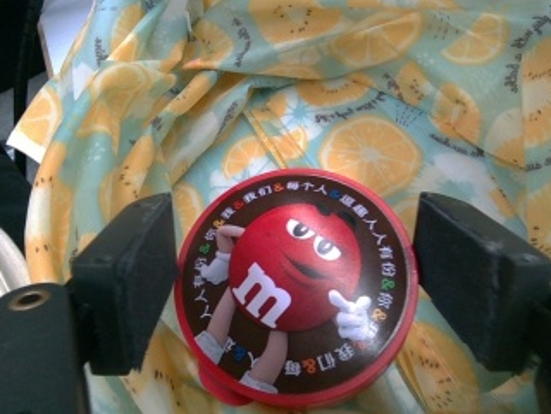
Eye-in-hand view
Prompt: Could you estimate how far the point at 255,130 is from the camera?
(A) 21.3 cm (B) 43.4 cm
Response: A

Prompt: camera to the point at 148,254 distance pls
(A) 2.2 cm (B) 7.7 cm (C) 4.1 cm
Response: B

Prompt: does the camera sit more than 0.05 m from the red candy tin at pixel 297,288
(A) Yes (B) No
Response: A

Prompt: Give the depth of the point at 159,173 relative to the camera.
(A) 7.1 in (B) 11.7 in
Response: A

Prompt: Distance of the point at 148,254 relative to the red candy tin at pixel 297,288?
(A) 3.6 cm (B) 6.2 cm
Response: A

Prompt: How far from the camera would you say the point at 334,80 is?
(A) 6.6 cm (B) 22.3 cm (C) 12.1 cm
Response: B

